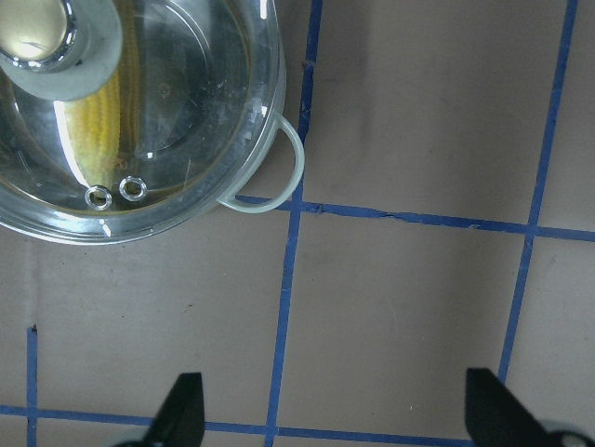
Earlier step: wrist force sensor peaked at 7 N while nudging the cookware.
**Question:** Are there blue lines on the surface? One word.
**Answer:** Yes

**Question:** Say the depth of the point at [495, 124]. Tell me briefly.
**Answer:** Maybe 0.416 m.

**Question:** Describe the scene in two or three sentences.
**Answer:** A round pot with a clear glass lid sits at the upper left, partly out of frame, with what looks like an ear of corn visible through the lid. The surface below is grey-brown and marked with a grid of blue lines. Two dark gripper fingertips show at the bottom edge.

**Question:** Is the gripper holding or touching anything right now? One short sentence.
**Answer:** No, the gripper is empty and not touching anything.

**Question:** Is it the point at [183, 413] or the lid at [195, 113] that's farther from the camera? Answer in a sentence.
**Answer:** The lid at [195, 113] is further.

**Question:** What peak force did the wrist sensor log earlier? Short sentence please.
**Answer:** The wrist sensor peaked at 7 N.

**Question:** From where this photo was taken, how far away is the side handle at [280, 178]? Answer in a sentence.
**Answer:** Its depth is about 0.415 m.

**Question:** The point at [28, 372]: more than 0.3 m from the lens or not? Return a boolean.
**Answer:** true

